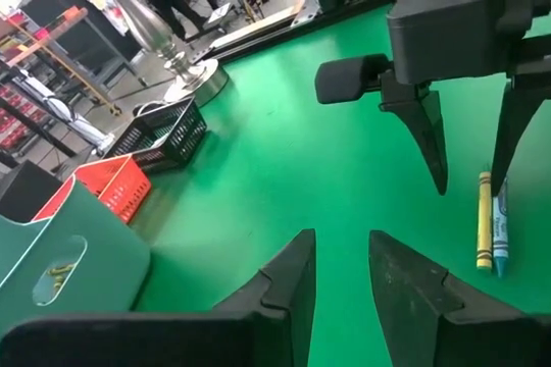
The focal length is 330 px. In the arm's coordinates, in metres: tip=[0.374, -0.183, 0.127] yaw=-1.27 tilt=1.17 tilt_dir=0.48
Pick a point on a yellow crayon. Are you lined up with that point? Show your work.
Yellow crayon: pixel (484, 260)
Going straight down, the gripper lands at: (416, 361)
Gap right in the image ~ 0.055 m
Gap up in the image ~ 0.048 m
Image right, in the arm's axes = (cos(yaw), sin(yaw)) = (cos(-1.27), sin(-1.27)) = (0.296, -0.955)
Image up, in the arm's axes = (-sin(yaw), cos(yaw)) = (0.955, 0.296)
Move = gap right * image right + gap up * image up = 0.055 * (0.296, -0.955) + 0.048 * (0.955, 0.296) = (0.062, -0.038) m
New position = tip + move = (0.374, -0.183) + (0.062, -0.038) = (0.436, -0.221) m
Distance to move = sqrt(0.062**2 + (-0.038)**2) = 0.073 m
Lined up (within 0.02 m)? 0.073 >= 0.02, so no
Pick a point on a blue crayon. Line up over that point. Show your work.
Blue crayon: pixel (499, 205)
Going straight down, the gripper lands at: (416, 361)
Gap right in the image ~ 0.076 m
Gap up in the image ~ 0.084 m
Image right, in the arm's axes = (cos(yaw), sin(yaw)) = (cos(-1.27), sin(-1.27)) = (0.296, -0.955)
Image up, in the arm's axes = (-sin(yaw), cos(yaw)) = (0.955, 0.296)
Move = gap right * image right + gap up * image up = 0.076 * (0.296, -0.955) + 0.084 * (0.955, 0.296) = (0.103, -0.048) m
New position = tip + move = (0.374, -0.183) + (0.103, -0.048) = (0.477, -0.231) m
Distance to move = sqrt(0.103**2 + (-0.048)**2) = 0.114 m
Lined up already (within 0.02 m)? 0.114 >= 0.02, so no
